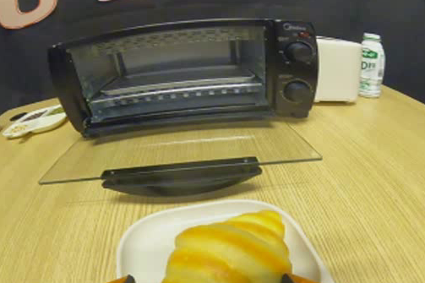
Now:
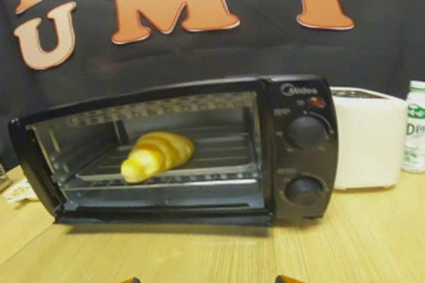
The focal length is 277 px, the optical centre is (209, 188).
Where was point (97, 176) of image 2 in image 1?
[121, 90]
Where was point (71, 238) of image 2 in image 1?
[100, 146]
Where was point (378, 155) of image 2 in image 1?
[344, 79]
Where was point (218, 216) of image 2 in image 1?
[234, 113]
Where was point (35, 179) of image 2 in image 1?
[67, 96]
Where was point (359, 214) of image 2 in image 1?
[335, 118]
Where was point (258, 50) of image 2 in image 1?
[232, 6]
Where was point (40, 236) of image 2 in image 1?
[66, 153]
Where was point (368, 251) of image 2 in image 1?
[344, 135]
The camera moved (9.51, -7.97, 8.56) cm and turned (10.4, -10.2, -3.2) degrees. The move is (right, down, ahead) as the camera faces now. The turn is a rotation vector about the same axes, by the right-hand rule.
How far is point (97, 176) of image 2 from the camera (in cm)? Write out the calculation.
Same point in image 1: (121, 90)
Lens distortion: too large to triangulate
Depth by eye ≈ 33.4 cm
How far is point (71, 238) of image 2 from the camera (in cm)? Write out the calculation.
Same point in image 1: (100, 146)
Lens distortion: too large to triangulate
Depth by eye ≈ 32.8 cm
